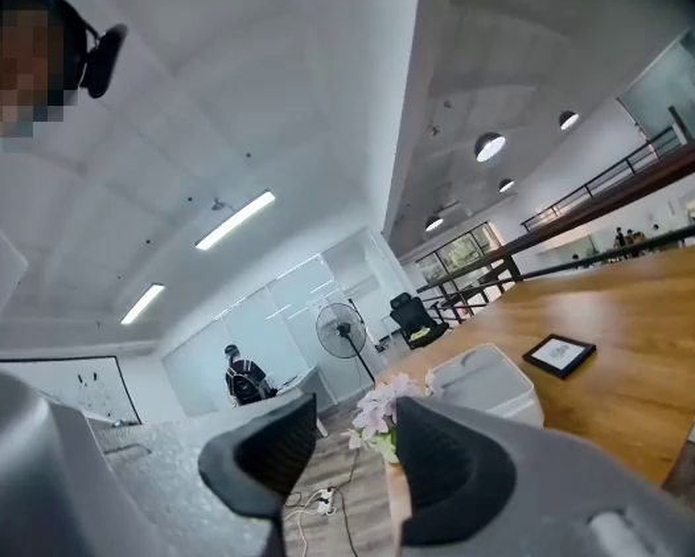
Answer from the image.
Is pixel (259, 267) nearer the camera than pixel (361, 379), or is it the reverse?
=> Pixel (361, 379).
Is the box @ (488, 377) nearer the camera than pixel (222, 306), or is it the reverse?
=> The box @ (488, 377).
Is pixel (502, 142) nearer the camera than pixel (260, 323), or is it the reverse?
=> Pixel (502, 142).
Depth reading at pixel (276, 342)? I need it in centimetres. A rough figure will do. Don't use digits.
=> Three hundred twenty-one centimetres.
